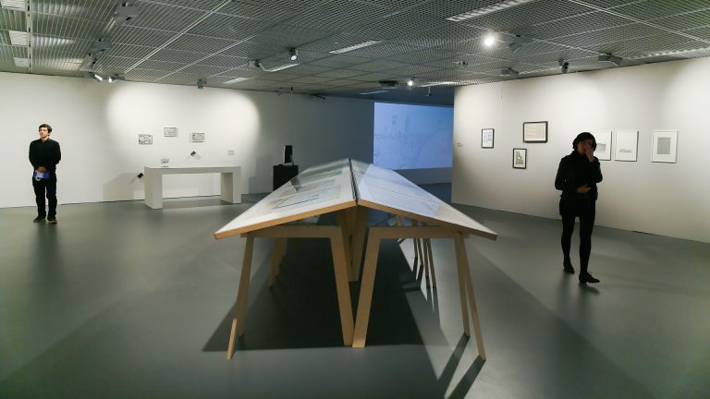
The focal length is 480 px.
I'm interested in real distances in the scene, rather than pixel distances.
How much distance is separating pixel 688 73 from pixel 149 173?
9.77m

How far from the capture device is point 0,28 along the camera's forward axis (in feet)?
18.8

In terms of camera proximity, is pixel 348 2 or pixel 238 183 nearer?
pixel 348 2

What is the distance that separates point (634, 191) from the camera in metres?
7.97

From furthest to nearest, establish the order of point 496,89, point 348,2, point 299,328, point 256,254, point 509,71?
1. point 496,89
2. point 509,71
3. point 256,254
4. point 348,2
5. point 299,328

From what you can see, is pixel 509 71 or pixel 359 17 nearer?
pixel 359 17

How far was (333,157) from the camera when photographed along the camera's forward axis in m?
14.9

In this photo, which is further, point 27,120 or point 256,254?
point 27,120

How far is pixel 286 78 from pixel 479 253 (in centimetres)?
621

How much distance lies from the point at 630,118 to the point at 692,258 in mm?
2822

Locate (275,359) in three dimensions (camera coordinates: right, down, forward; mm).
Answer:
(-499, 1013, 3012)

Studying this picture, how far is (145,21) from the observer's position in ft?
17.6

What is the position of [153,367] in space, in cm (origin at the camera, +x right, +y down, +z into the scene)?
(-122, 102, 289)

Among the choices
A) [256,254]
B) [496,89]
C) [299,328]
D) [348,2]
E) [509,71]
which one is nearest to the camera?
[299,328]

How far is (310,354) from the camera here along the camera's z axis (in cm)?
309

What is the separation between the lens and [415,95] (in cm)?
1421

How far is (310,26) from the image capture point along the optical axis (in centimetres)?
548

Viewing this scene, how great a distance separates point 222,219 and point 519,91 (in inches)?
253

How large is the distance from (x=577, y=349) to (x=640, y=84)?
622 centimetres

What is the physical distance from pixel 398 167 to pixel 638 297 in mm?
12282

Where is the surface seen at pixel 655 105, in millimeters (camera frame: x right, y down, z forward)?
(4771, -1488, 7559)

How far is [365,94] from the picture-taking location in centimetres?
1400

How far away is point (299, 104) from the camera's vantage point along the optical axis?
45.5 feet
